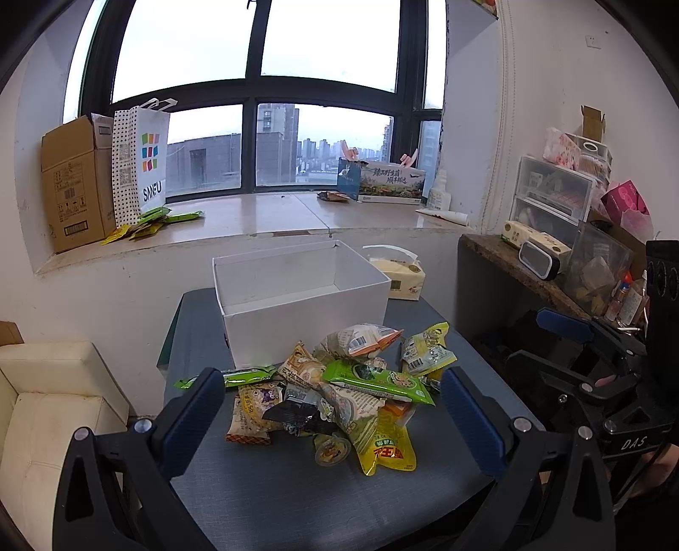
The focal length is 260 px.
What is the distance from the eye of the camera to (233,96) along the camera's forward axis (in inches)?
30.03

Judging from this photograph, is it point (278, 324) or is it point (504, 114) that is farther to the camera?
point (504, 114)

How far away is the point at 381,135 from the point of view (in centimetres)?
108.1

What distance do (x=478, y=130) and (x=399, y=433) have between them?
37.24 inches

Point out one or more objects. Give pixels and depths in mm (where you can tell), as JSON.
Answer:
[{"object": "dozen snack packets", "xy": [339, 389], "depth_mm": 312}, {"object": "open white box", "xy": [296, 296]}, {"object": "windowsill", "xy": [271, 211], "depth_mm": 758}, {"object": "paper bag", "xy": [141, 165], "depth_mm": 601}, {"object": "grey table", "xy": [271, 487], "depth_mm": 242}, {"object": "cardboard carton", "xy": [74, 182]}]

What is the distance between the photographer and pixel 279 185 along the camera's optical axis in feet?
3.50

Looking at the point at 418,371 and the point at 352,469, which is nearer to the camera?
the point at 352,469

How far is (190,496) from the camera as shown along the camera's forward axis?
0.676ft

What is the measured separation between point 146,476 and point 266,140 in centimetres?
116.6

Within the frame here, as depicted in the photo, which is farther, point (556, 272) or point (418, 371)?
point (556, 272)

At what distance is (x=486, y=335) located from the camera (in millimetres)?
1210

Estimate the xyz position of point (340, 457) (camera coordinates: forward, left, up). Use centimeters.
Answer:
(28.0, -0.8, -20.5)

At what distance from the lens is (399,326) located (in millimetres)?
533

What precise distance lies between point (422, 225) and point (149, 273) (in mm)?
776

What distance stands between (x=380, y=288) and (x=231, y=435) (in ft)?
1.06

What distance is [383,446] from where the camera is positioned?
27.8 cm

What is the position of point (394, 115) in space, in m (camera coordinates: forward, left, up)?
(1.010, -0.282, 0.850)

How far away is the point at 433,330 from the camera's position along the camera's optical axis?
425mm
